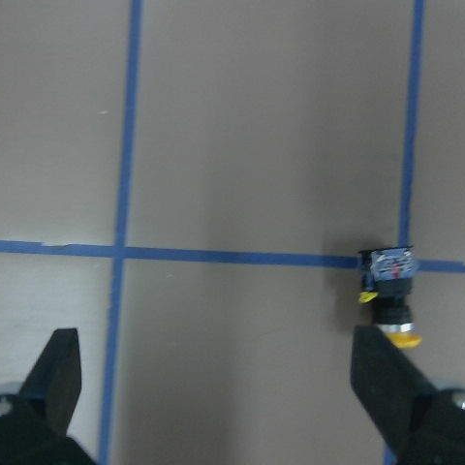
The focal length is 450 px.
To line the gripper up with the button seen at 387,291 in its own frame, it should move 14.7 cm right and 4.9 cm down.
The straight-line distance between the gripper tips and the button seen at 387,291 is 25.0 cm.
